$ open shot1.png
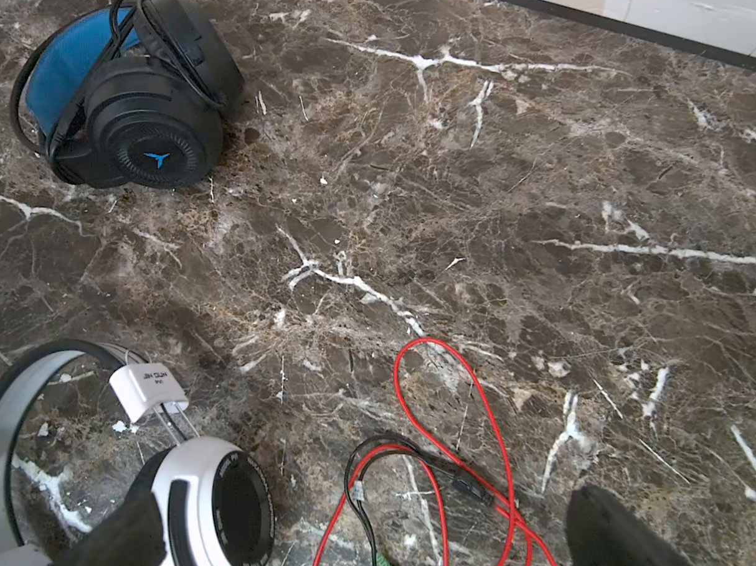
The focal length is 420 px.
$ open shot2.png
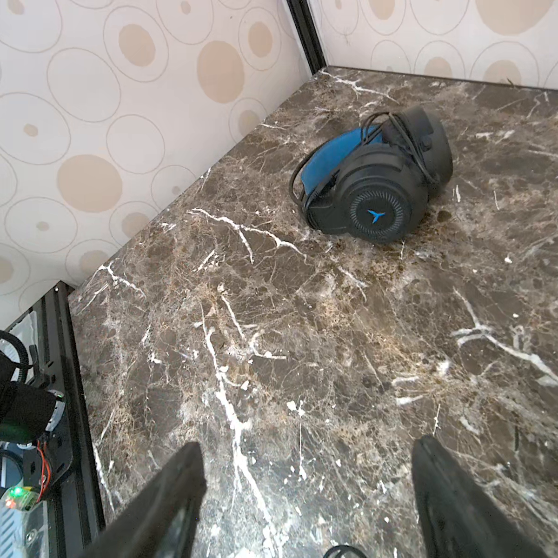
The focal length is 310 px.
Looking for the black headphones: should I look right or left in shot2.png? Right
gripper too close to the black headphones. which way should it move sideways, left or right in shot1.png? Right
